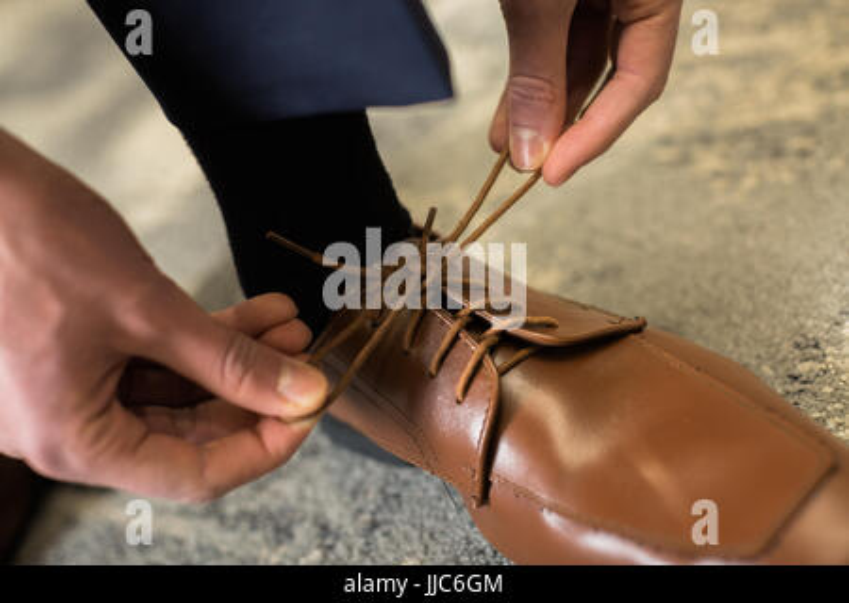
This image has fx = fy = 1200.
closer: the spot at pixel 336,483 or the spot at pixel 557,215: spot at pixel 336,483
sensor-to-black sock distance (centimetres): 49.9
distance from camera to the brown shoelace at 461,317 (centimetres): 45.5
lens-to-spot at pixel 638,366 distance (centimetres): 42.7
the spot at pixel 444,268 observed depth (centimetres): 47.0
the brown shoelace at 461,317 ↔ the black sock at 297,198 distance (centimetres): 9.4
